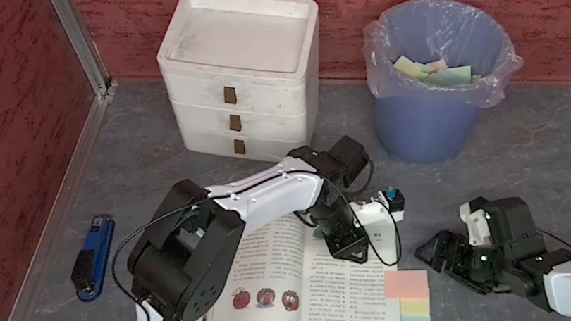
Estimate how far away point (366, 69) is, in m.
0.94
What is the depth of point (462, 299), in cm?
90.1
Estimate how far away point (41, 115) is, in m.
1.01
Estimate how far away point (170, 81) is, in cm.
94.4
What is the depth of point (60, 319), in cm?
87.1
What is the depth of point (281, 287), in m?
0.87
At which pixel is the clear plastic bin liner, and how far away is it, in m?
(425, 48), 1.063 m
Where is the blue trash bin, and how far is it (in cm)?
(426, 123), 98.3 cm
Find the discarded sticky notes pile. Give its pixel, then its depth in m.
(436, 70), 1.061 m
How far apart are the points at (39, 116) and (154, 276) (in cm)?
63.2
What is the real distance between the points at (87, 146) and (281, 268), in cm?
56.4
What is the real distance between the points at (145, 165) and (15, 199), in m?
0.24
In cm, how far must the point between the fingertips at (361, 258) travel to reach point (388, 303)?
8.7
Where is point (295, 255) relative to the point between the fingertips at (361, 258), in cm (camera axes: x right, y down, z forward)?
-11.9, -0.5, 0.1
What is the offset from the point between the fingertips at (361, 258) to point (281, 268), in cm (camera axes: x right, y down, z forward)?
-14.1, 1.1, -2.5
